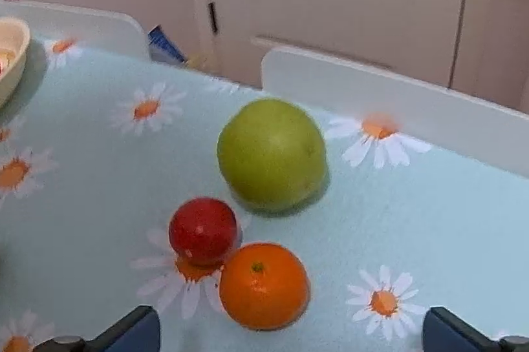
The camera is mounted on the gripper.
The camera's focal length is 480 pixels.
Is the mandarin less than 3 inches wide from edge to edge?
Yes.
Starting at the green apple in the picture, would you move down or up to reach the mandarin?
down
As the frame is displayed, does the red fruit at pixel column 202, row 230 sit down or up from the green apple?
down
